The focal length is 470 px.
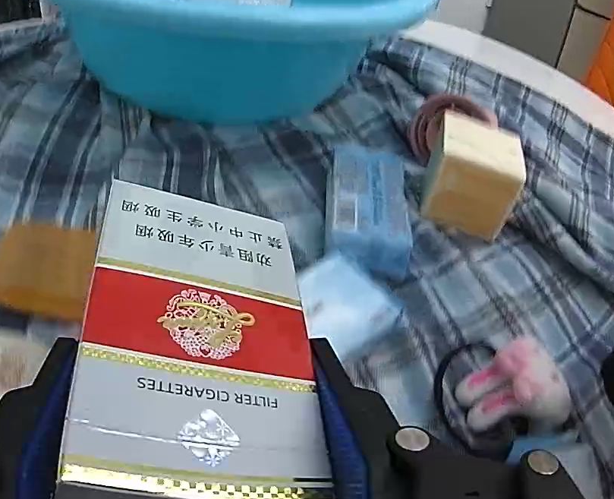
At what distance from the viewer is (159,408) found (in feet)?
0.270

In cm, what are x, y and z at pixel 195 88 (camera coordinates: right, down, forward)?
(-6.3, -9.5, 25.7)

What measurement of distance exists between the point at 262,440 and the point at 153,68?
22.4 centimetres

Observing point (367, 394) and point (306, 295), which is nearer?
point (367, 394)

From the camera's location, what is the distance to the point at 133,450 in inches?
2.94

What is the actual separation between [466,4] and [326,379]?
208.1cm

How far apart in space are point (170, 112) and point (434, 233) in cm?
18.1

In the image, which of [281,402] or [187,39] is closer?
[281,402]

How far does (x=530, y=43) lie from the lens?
162.2 centimetres

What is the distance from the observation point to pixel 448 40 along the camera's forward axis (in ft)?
1.803

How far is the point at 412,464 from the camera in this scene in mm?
76

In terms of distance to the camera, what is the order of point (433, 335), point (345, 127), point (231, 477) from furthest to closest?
point (345, 127)
point (433, 335)
point (231, 477)

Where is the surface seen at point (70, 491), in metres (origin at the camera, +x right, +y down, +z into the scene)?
(-0.039, 0.044, 0.067)

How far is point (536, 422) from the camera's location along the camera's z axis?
0.176 metres

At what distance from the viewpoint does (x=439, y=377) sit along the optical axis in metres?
0.192

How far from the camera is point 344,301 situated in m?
0.192

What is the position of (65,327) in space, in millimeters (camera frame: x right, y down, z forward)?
(-99, 34, 174)

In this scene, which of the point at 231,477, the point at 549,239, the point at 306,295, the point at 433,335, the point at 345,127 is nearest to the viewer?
the point at 231,477

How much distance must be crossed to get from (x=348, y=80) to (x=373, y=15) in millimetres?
143

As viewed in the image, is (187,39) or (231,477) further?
(187,39)

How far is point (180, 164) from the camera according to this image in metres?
0.252

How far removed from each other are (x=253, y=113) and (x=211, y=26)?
10.4 cm
